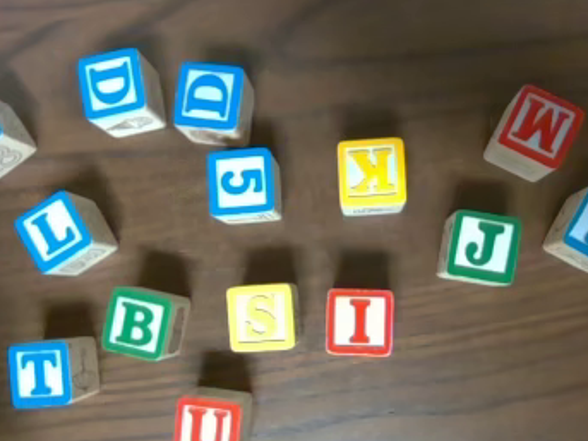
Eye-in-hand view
A gripper closing on the red-framed cube at (357, 308) needs an opening of about 2.9 cm.
The straight-line distance between the yellow block at (263, 304) and the red-framed cube at (357, 308) is 4.3 cm.
The breadth of the yellow block at (263, 304) is about 3.1 cm.
